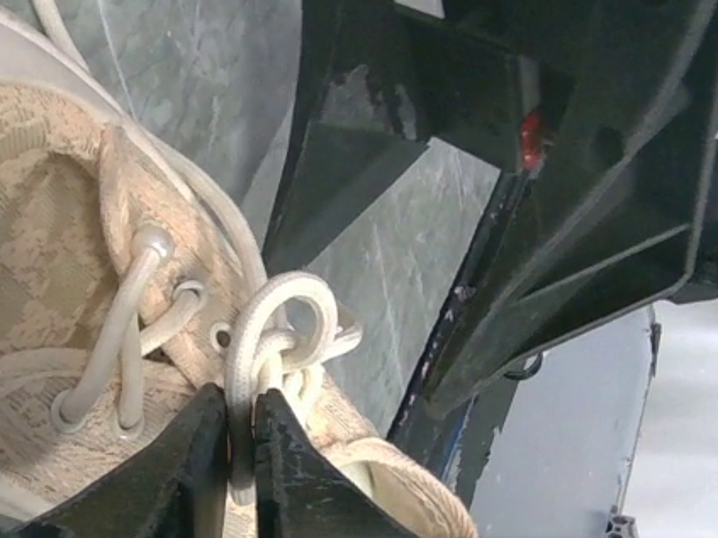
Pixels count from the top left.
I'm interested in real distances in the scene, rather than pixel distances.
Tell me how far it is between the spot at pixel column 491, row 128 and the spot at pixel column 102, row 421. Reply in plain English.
My estimate is 15.1 centimetres.
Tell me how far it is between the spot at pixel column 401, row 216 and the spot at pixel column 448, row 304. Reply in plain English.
My estimate is 7.9 centimetres.
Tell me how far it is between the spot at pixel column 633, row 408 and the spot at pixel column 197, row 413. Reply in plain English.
My estimate is 86.2 centimetres.
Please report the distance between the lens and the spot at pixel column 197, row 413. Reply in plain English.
It's about 12.1 centimetres away.
